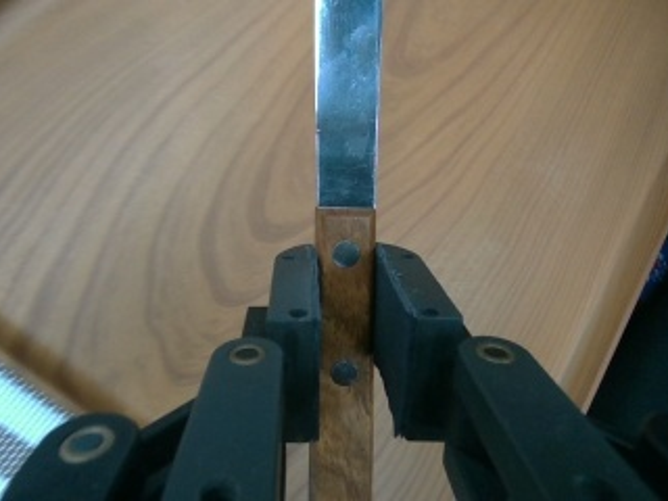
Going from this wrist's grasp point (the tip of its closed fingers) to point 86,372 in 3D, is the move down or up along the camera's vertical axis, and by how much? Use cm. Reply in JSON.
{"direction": "down", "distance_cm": 3.1}

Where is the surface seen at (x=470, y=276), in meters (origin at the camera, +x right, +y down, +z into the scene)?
(0.057, 0.011, 0.192)

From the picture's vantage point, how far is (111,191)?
149mm

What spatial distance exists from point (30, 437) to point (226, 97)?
0.13m

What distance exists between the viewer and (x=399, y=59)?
19.8 cm

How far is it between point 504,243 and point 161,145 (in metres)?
0.15

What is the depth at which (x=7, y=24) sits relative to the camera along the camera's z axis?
0.14 meters

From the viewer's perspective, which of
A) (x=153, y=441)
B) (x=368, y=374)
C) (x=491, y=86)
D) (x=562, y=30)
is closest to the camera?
(x=153, y=441)

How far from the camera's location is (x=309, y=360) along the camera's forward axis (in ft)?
0.24

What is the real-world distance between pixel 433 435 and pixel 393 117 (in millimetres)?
144

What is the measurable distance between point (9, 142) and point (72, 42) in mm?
42

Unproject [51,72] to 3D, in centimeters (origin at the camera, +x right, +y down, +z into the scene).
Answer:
(-9.6, -6.1, 14.8)

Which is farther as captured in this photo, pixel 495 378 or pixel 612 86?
pixel 612 86

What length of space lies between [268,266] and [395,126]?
81 millimetres

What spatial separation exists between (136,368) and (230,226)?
2.25 inches

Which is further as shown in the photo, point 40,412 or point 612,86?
point 612,86

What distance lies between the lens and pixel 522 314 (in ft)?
0.65

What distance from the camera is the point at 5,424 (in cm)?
13.0

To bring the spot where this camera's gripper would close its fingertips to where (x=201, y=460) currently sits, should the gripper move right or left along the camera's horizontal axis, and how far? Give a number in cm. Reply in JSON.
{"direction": "left", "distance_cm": 1.7}

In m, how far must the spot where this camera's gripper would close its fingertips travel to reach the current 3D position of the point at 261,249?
0.06

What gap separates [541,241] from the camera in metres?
0.21

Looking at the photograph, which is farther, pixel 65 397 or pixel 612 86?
pixel 612 86

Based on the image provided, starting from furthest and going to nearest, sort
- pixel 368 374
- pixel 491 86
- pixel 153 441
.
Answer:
pixel 491 86 > pixel 368 374 > pixel 153 441

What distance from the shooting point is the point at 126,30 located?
15.9cm

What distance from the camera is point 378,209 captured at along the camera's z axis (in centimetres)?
18.2

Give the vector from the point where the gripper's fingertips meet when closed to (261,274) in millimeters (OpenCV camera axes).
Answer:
(-29, 1, 48)

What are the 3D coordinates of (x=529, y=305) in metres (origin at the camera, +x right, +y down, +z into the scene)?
(0.084, 0.024, 0.201)
